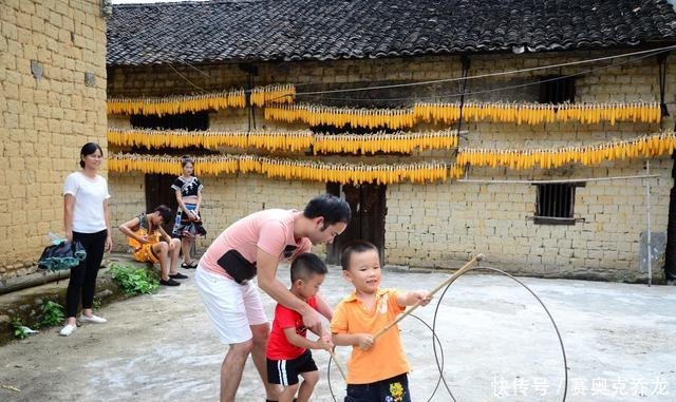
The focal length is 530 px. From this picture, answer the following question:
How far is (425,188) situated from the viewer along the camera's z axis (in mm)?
10148

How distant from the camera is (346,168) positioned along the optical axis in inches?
395

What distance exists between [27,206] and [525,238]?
792cm

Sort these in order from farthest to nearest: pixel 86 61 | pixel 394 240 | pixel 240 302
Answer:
pixel 394 240 → pixel 86 61 → pixel 240 302

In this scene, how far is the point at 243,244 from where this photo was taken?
10.6 feet

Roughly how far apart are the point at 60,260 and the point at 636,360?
5.51 meters

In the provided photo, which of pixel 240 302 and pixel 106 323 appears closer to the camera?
pixel 240 302

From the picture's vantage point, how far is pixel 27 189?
639cm

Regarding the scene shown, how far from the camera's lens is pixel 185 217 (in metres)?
8.83

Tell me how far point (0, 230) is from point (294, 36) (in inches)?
267

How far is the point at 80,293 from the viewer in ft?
18.7

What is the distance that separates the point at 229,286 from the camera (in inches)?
129

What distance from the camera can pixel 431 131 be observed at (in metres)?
9.81

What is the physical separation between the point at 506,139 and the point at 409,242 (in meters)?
2.64

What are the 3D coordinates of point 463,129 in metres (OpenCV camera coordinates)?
(2.33, -1.34, 9.90)

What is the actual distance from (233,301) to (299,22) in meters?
9.55

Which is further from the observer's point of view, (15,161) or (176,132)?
(176,132)

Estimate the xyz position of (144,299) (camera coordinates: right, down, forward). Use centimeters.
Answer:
(-261, 132, 715)

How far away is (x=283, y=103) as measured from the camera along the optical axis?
1034 centimetres

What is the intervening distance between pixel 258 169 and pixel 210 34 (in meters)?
3.47

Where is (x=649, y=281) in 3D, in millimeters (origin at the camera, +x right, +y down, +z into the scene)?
(5229, 1349, 8930)

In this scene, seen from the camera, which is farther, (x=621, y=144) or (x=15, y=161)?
(x=621, y=144)

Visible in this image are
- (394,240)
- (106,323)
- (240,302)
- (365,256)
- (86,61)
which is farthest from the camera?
(394,240)
